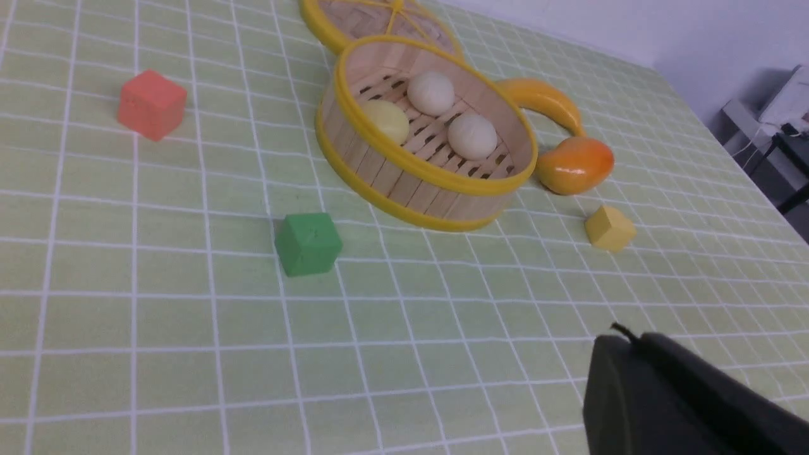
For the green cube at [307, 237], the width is 0.049 m.
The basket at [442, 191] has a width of 0.199 m.
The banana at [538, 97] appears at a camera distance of 0.740 m.
